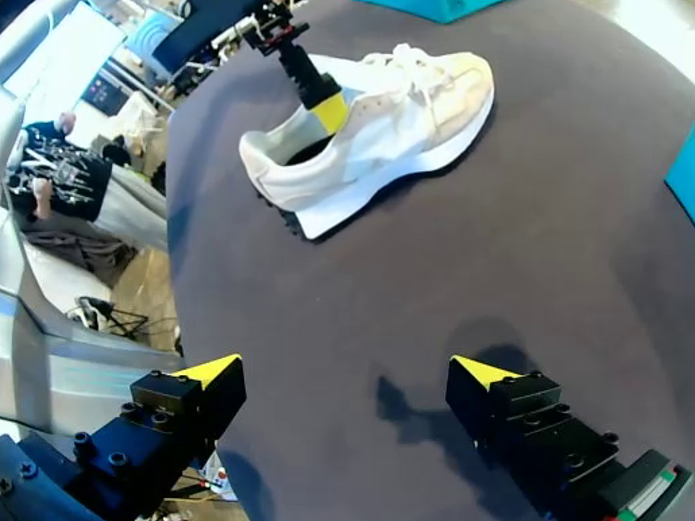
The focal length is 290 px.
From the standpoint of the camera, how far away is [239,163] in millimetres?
427

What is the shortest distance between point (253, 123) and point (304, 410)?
46.5 centimetres

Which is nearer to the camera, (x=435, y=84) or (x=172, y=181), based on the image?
(x=435, y=84)

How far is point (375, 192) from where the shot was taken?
27.8cm

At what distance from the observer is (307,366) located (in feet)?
0.90

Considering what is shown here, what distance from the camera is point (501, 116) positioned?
257 millimetres

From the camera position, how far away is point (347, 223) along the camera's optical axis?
0.30m

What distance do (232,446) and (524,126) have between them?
51.3cm

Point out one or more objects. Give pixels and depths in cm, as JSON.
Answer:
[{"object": "shoe", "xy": [396, 115], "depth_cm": 20.9}]

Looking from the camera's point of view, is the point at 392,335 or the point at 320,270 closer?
the point at 392,335

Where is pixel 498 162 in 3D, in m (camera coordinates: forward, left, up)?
(0.247, -0.153, 0.099)

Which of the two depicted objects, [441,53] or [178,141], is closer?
[441,53]

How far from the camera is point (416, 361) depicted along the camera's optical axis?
232 millimetres

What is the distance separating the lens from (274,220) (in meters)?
0.35

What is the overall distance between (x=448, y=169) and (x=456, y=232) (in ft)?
0.23

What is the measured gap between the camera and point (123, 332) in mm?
1720

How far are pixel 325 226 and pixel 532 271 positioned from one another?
0.21m

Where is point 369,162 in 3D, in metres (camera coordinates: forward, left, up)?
(0.235, -0.019, 0.085)
